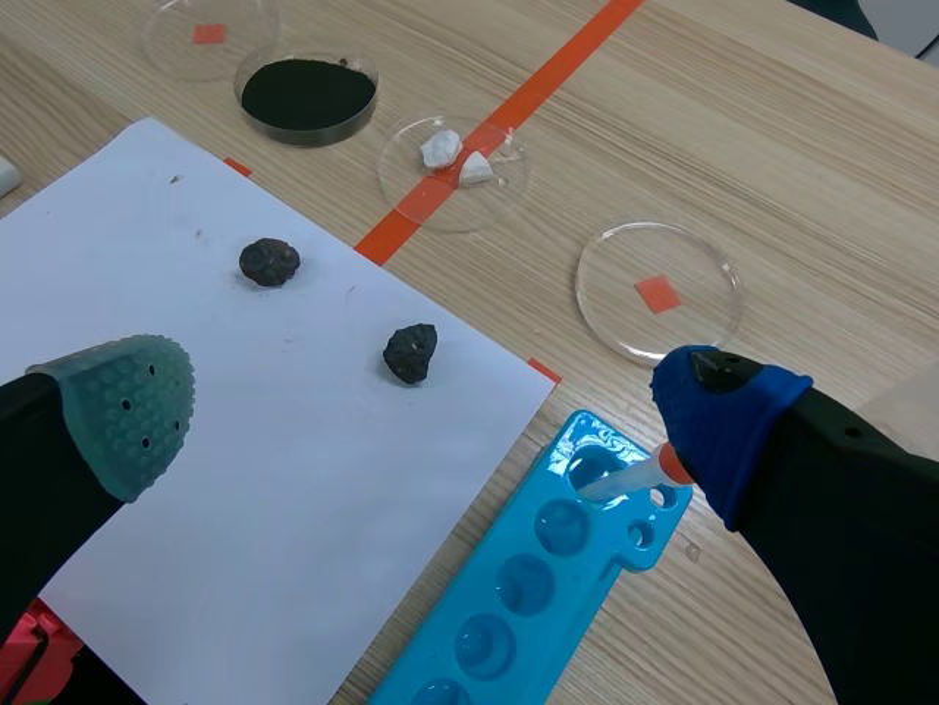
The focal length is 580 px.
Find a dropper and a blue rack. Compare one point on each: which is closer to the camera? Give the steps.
Dropper: at (646, 476), depth ≈ 17.0 cm
Blue rack: at (543, 589), depth ≈ 21.9 cm
Compare the depths: 17.0 < 21.9
Closer to the camera: dropper
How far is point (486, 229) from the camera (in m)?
0.32
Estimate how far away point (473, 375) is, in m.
0.28
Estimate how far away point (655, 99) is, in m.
0.38
